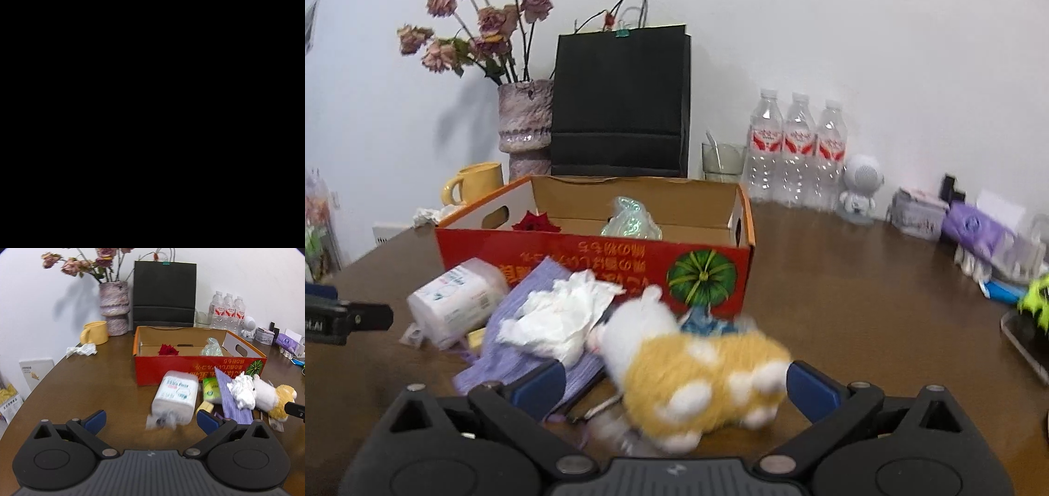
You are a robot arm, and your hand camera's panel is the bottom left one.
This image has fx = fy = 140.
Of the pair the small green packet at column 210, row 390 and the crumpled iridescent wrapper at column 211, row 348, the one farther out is the crumpled iridescent wrapper.
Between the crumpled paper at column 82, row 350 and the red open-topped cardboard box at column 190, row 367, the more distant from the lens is the crumpled paper.
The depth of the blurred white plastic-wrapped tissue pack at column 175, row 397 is 20.8 cm.
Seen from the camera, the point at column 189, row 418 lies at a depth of 20.9 cm.
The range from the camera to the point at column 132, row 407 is 24.8 cm.
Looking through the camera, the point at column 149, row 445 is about 18.5 cm away.
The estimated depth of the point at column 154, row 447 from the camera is 18.2 cm.
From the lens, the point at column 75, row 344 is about 73.8 cm away.
